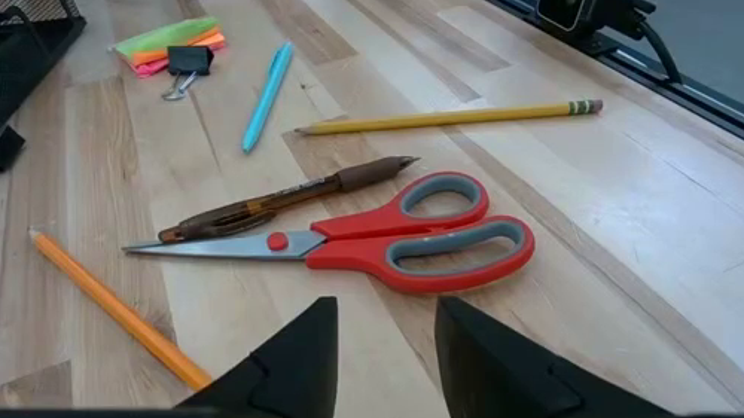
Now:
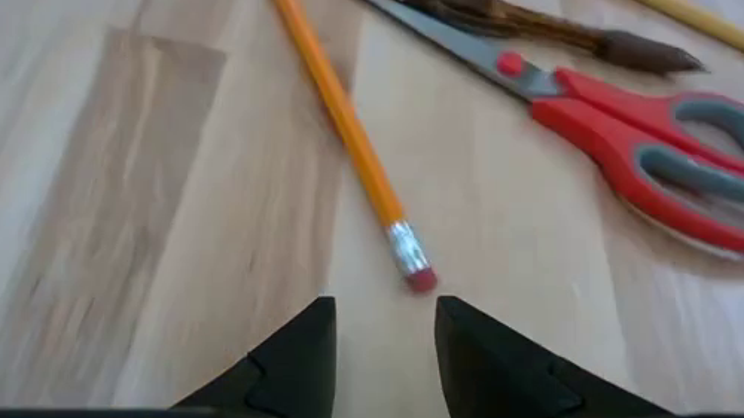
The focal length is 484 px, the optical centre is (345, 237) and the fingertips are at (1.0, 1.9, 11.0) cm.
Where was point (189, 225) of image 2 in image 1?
out of view
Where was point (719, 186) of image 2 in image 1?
[454, 243]
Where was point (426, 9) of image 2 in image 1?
[203, 236]
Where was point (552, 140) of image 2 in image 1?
[334, 275]
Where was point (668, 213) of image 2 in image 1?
[428, 285]
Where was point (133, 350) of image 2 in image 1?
out of view
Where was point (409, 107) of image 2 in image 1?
[222, 317]
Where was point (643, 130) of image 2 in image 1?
[386, 235]
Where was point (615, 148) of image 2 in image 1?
[371, 261]
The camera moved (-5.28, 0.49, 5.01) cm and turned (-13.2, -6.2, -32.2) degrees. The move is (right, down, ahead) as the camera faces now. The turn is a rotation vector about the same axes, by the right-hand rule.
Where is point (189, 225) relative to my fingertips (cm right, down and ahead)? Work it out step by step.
Same point in image 1: out of view, so can't triangulate
Estimated depth ≈ 13.5 cm
Right of the camera = (x - centre x) · depth / focal length = (189 - 345) · 13.5 / 484 = -4.4 cm
Down from the camera = (y - centre y) · depth / focal length = (225 - 237) · 13.5 / 484 = -0.3 cm
From the fingertips = (right, down, depth) - fingertips = (-4.4, -0.3, 13.5) - (1.0, 1.9, 11.0) = (-5.4, -2.2, 2.5) cm
Between the fingers? no
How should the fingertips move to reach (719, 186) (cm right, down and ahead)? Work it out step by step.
Same point in image 1: (454, 243)
Lens distortion: small
Corrected for the turn = (454, 243) rotated by (13.2, 6.2, 32.2) degrees = (520, 209)
Shift in x = 520 - 719 = -199 px
Pixels from centre = 520 - 345 = 175 px
Depth = (focal length · move right - pixels from centre · move ahead) / shift = (484 · (-5.28) - 175 · 5.01) / (-199) = (-2555.52 - 876.75) / (-199) = -3432.27 / (-199) = 17.2 cm
Right of the camera ≈ 13.5 cm
Down from the camera ≈ -1.8 cm
From the fingertips = (right, down, depth) - fingertips = (13.5, -1.8, 17.2) - (1.0, 1.9, 11.0) = (12.5, -3.7, 6.2) cm
Between the fingers? no
